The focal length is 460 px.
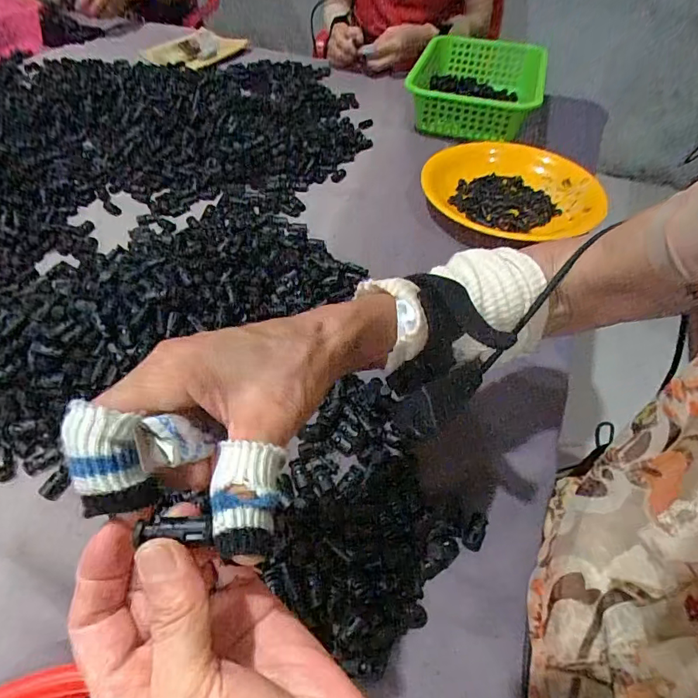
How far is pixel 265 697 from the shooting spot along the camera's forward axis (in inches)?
5.77

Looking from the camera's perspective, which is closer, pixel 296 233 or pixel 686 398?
pixel 686 398

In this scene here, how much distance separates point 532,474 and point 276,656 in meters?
0.284

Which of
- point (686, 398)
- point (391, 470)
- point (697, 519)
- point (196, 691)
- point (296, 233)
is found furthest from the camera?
point (296, 233)

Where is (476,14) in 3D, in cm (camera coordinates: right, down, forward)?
(29.0, -76.0, 104.8)

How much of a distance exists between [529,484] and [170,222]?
20.91 inches

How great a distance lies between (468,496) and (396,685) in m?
0.142

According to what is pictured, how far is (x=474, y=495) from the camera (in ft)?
1.239

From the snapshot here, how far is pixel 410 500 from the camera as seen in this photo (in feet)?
1.200

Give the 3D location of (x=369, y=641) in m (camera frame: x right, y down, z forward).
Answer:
(0.013, 0.196, 0.309)

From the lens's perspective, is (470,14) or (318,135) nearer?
(318,135)

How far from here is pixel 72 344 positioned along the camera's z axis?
1.350 feet

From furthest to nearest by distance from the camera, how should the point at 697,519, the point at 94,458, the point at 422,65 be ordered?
the point at 422,65
the point at 697,519
the point at 94,458

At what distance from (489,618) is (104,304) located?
41.0 centimetres

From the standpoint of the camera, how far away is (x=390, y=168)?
2.481 feet

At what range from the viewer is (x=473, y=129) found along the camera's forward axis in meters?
0.790

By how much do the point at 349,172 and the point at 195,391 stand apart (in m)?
0.632

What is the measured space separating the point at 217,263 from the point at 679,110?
5.766 ft

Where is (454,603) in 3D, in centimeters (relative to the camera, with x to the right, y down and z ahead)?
(7.5, 18.2, 33.0)

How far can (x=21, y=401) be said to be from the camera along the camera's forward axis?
0.400 meters

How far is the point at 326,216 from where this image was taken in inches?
26.02

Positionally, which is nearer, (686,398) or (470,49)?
(686,398)

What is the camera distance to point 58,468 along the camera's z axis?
384 mm
